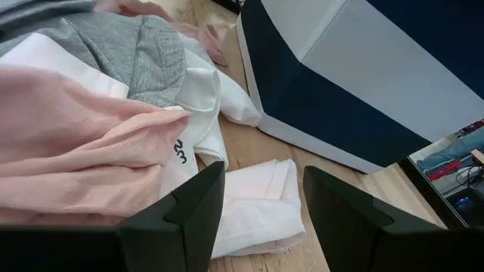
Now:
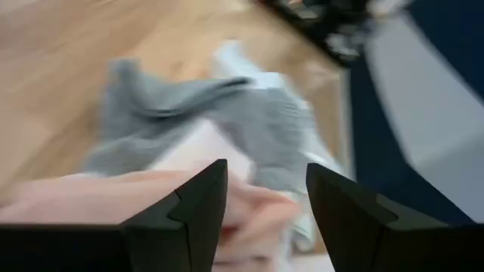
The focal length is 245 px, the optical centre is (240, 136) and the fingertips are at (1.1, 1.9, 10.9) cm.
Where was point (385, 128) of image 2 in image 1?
[277, 42]
